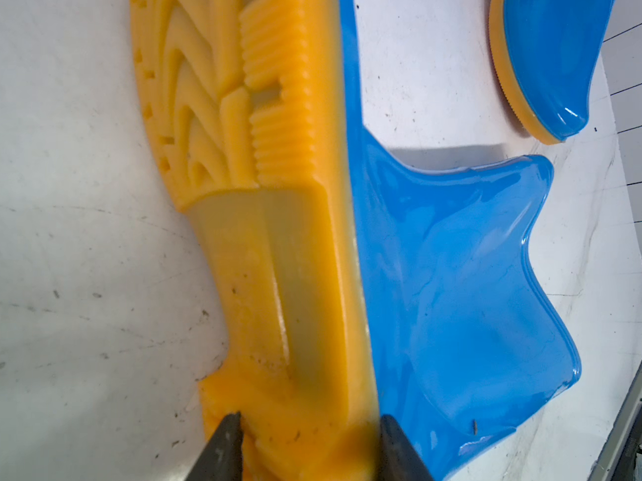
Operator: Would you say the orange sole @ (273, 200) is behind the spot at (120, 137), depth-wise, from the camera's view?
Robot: No
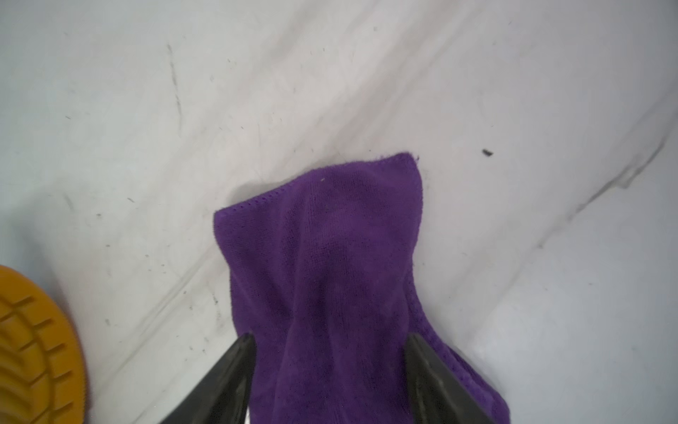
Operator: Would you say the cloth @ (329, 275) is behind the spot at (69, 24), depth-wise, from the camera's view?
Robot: No
